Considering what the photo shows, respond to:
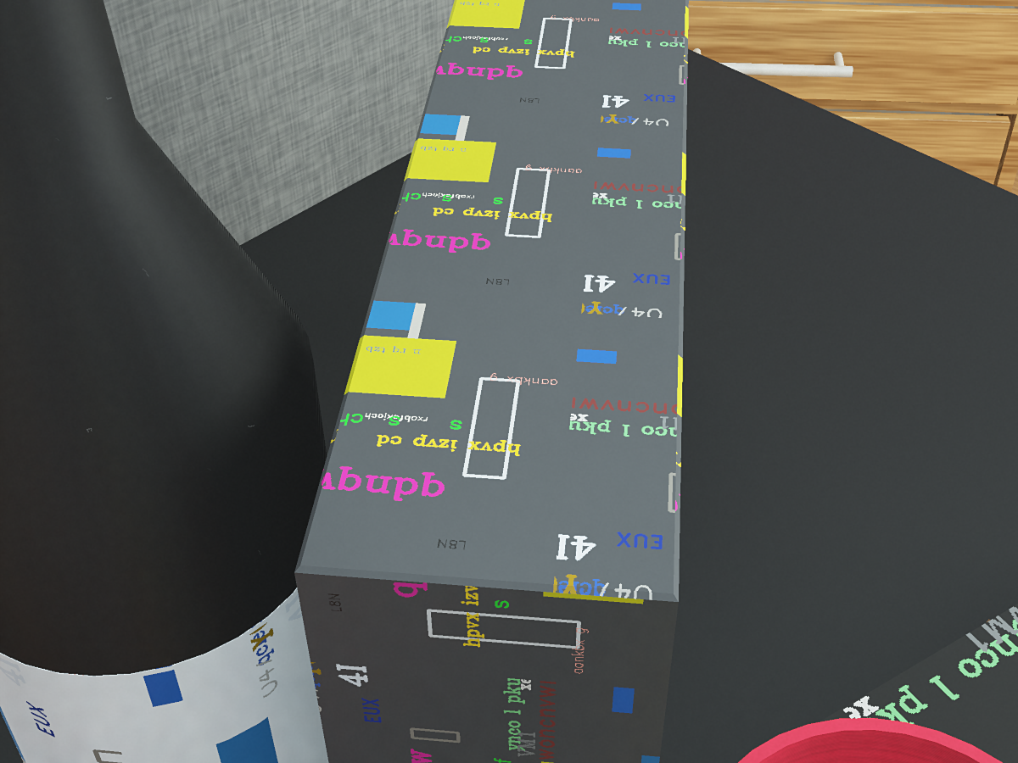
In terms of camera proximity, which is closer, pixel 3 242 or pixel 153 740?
pixel 3 242

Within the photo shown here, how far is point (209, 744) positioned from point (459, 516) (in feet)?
0.304

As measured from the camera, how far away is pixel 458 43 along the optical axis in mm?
310

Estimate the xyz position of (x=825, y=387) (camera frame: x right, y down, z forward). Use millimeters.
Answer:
(119, 2, 517)

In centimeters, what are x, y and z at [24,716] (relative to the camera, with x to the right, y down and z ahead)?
(-9.3, 6.4, 26.3)

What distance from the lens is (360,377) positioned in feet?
0.749

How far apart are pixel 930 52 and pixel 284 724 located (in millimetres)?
1206

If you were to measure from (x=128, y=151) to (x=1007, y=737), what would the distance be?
0.924ft

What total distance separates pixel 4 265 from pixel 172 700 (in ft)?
0.298

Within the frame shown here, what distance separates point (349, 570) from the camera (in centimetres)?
19.8

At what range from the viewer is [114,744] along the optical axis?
0.851 ft

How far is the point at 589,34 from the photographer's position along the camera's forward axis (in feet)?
1.025

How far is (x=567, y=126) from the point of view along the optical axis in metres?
0.284

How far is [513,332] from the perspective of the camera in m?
0.236

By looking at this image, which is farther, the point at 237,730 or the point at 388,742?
the point at 237,730

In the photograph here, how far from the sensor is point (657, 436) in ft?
0.714

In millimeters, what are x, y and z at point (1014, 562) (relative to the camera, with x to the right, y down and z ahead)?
(167, 60, 454)

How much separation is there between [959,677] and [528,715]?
208 mm

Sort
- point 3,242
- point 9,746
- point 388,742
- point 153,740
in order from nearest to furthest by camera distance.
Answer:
1. point 3,242
2. point 388,742
3. point 153,740
4. point 9,746

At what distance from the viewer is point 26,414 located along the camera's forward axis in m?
0.212

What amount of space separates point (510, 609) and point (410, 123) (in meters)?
0.455

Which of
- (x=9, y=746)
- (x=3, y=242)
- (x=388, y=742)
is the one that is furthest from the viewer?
(x=9, y=746)
